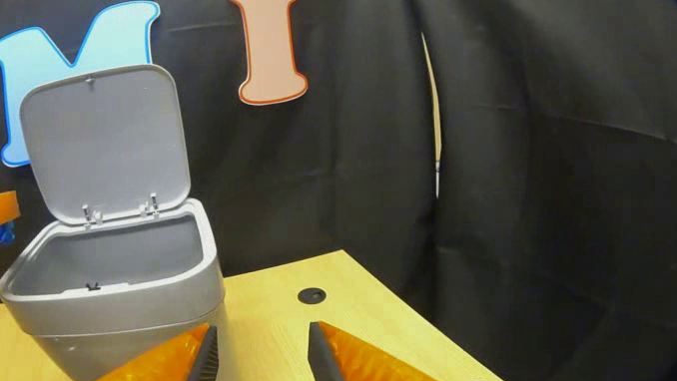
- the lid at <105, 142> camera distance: 27.7 cm
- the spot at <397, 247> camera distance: 74.7 cm
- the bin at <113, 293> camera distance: 17.1 cm
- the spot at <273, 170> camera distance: 62.8 cm
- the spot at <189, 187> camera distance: 34.2 cm
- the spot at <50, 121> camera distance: 23.3 cm
